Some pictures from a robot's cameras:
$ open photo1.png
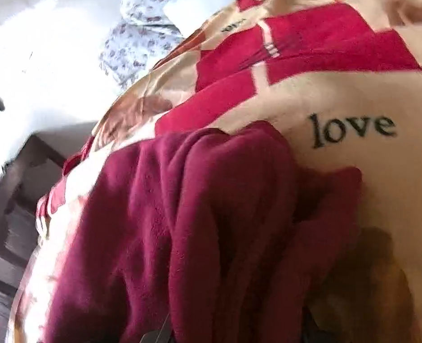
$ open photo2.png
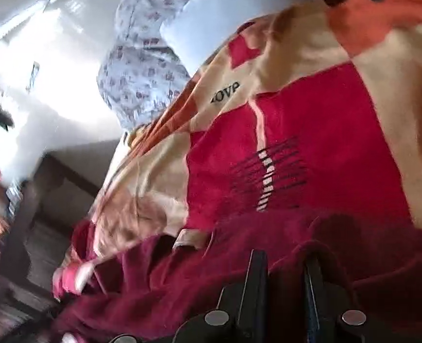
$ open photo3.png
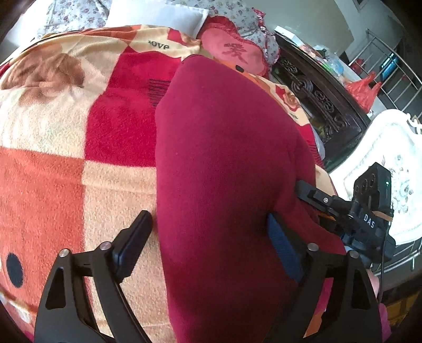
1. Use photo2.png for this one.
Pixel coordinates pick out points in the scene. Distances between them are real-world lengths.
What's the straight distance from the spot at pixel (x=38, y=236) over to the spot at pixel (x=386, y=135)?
269.1 centimeters
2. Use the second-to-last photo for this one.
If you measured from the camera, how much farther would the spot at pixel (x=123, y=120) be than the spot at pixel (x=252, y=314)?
98.4 centimeters
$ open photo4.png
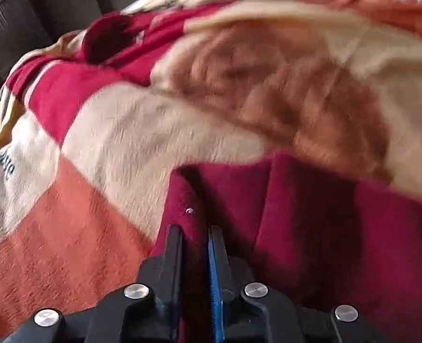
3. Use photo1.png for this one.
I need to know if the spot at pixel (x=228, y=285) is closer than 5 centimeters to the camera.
no
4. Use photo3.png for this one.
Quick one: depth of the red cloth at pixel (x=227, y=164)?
10.6 centimeters
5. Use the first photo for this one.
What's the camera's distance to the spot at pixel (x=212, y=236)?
9.7 centimeters
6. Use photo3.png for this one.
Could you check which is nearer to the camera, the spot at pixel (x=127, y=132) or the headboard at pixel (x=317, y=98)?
the spot at pixel (x=127, y=132)
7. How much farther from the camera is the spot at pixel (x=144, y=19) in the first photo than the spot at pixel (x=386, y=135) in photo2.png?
66.7 centimeters
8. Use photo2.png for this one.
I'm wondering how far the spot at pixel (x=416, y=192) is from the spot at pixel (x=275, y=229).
9.8 centimeters
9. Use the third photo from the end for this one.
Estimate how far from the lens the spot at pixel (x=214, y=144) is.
39.7 centimeters
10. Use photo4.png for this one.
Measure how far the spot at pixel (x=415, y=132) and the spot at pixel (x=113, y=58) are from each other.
30.9 centimeters
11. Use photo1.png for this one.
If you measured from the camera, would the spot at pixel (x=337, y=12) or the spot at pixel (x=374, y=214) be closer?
the spot at pixel (x=374, y=214)
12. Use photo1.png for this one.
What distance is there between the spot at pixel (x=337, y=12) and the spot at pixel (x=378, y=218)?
31.2 centimeters
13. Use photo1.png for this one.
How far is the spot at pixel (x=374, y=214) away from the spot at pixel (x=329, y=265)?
4.2 centimeters
